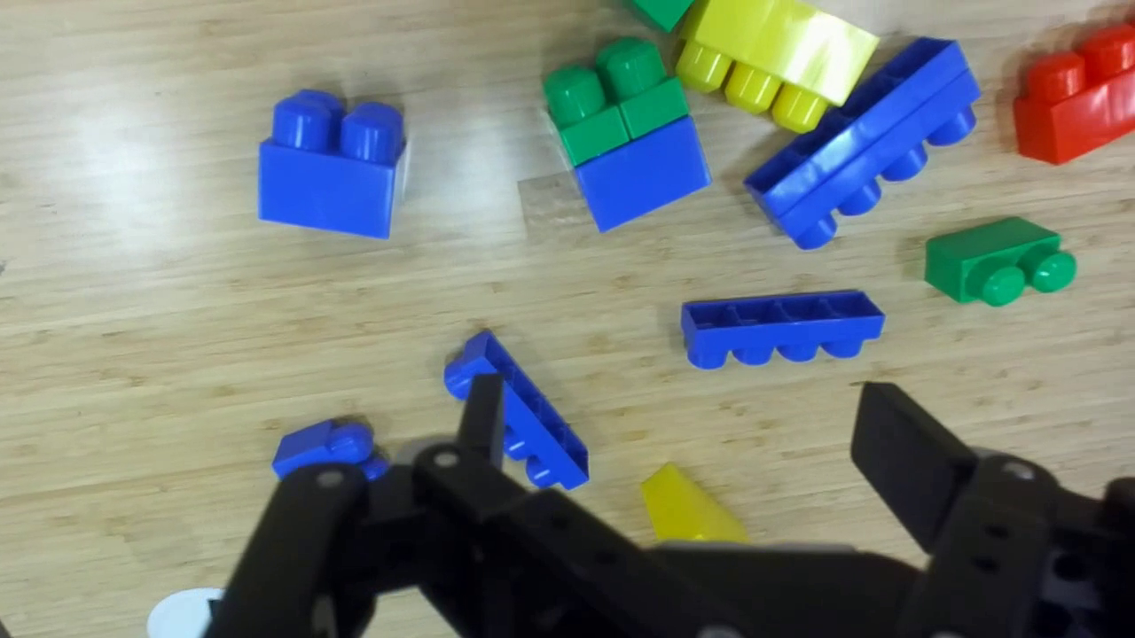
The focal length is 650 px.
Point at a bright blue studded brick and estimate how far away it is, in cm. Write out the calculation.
Position in the image: (794, 324)
Edge pixels: (685, 336), (883, 321)
Apparent span = √((883 − 685)² + (336 − 321)²) = 199 px
Real span ≈ 13.1 cm
Depth = focal length × real span / apparent span = 650 × 13.1 / 199 = 42.8 cm
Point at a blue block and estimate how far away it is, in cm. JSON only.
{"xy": [908, 107], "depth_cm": 36.4}
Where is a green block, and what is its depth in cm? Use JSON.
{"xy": [998, 258], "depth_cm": 40.8}
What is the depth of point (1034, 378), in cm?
51.6
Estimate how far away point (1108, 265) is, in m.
0.472
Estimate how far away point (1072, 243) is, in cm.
45.9
